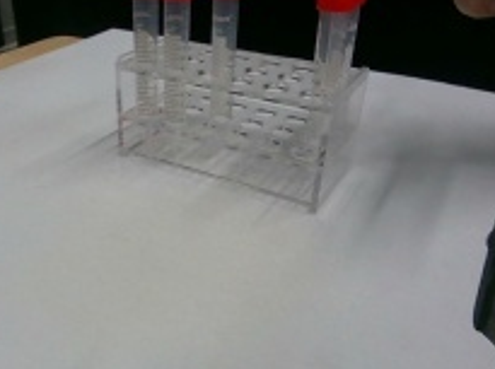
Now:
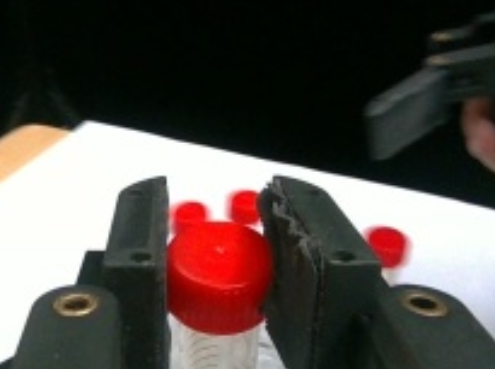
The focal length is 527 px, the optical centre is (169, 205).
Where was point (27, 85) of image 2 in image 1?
hidden
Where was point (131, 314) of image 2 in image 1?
on the gripper
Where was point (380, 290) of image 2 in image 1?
on the gripper
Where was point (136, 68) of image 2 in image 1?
hidden
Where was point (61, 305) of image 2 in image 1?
on the gripper
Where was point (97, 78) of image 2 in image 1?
hidden
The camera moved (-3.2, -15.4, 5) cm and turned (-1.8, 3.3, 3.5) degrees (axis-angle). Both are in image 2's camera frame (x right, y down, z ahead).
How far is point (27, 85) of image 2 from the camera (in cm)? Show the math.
In image 1: hidden, so can't triangulate
Depth ≈ 151.7 cm
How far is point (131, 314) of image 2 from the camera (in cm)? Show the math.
In image 1: it moves with the camera, so can't triangulate
Depth ≈ 7.3 cm
